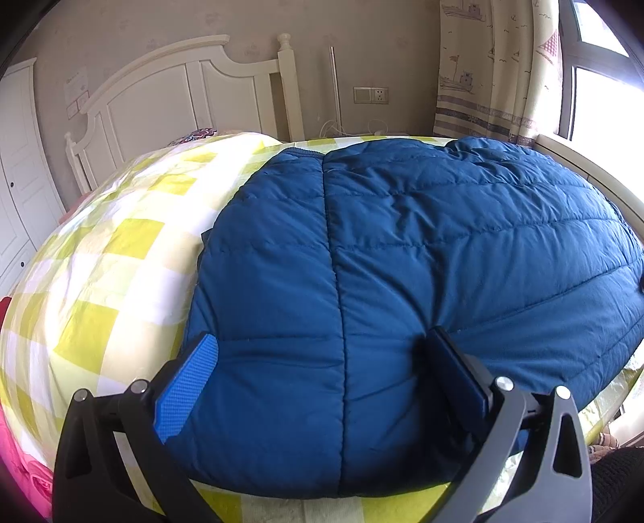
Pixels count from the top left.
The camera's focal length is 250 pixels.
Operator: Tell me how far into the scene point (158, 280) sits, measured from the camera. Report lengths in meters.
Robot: 0.174 m
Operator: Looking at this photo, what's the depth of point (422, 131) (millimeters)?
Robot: 1084 mm
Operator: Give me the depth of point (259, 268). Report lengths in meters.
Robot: 0.126 m
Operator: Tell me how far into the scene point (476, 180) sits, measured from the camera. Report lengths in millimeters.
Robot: 151 mm
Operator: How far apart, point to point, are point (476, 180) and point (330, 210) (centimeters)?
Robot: 11.4 cm
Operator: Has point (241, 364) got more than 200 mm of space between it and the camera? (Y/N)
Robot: N
